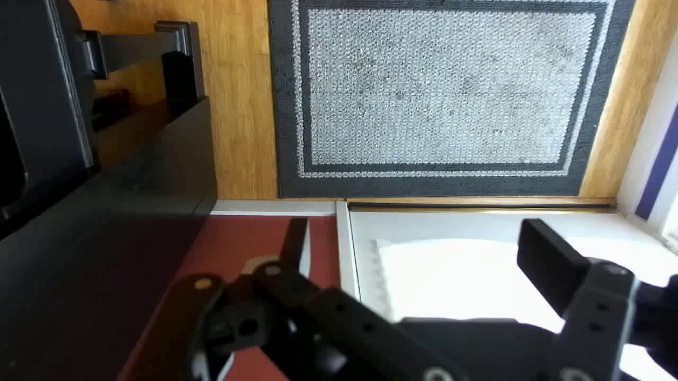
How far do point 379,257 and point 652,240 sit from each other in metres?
0.934

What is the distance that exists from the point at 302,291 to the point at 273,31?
1190mm

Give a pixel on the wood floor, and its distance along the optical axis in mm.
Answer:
[239, 106], 1283 mm

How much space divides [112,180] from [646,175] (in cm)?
156.3

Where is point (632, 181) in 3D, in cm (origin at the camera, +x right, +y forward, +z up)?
(103.0, 136.9, 3.7)

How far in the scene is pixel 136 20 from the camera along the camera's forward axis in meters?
1.153

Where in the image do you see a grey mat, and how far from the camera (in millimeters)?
[439, 90], 1234 millimeters

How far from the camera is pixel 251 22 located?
1.163m

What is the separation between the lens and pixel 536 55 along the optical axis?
3.897 ft

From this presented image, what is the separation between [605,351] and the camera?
0.252 feet

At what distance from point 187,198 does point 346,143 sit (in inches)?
21.33

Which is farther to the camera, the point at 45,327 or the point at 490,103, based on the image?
the point at 490,103

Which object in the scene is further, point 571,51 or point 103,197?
point 571,51

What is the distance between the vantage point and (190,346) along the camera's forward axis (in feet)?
0.278

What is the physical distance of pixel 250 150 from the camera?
1.348m

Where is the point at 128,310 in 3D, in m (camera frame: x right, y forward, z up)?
(-0.410, 0.758, -0.232)

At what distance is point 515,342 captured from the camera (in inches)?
3.53

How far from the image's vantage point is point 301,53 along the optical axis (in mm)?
1192
